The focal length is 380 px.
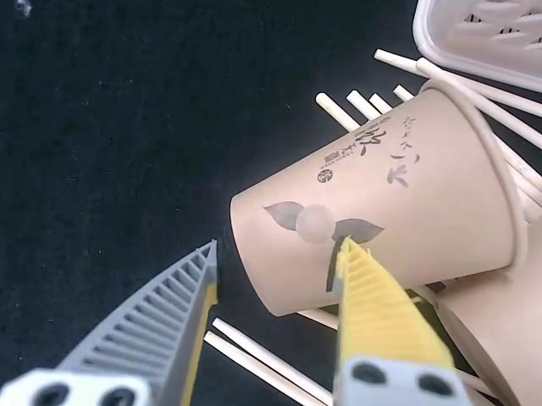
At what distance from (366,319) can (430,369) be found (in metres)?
0.018

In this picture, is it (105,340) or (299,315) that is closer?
(105,340)

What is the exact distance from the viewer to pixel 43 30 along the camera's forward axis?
18.5 cm

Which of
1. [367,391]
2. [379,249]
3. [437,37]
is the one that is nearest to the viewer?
[367,391]

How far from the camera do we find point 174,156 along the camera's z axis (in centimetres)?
18.5

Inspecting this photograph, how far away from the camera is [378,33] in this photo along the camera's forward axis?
0.627 feet

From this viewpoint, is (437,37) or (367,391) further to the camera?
(437,37)

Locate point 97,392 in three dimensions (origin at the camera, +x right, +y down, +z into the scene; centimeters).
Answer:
(-2.9, 3.5, 6.8)

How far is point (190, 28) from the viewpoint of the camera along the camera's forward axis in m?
0.188

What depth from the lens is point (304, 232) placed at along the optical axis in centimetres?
13.2

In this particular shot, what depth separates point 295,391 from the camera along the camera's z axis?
0.586ft

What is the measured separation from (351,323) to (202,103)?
13.2cm

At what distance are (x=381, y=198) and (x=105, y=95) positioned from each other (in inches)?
5.40

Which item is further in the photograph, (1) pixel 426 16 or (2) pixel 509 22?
(1) pixel 426 16

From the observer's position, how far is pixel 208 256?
0.402ft

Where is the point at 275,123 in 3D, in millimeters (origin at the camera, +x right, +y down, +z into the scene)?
(7, -36, 187)

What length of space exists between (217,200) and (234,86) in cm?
5.6

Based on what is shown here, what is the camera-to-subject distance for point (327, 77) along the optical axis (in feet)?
0.621

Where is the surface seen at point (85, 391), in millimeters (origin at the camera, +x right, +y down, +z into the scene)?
(-31, 34, 68)

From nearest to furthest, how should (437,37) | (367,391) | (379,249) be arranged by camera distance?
(367,391)
(379,249)
(437,37)

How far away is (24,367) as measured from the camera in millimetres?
179

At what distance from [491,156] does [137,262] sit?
0.490ft
